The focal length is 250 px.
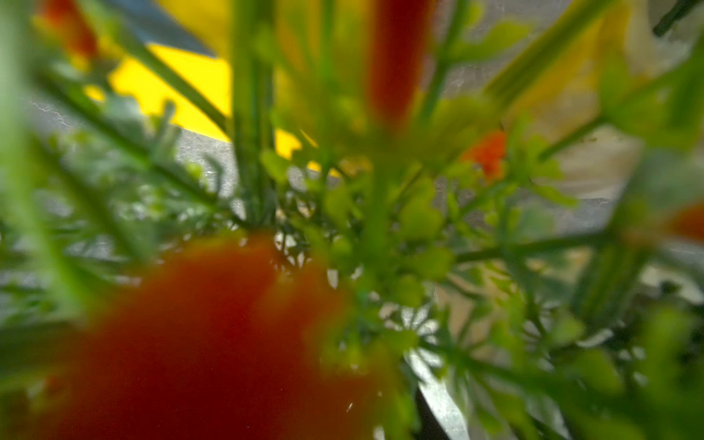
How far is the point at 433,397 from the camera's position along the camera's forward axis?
0.476 feet

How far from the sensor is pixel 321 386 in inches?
2.37

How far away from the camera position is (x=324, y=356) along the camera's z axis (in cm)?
6.5

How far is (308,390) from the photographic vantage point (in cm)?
5.8
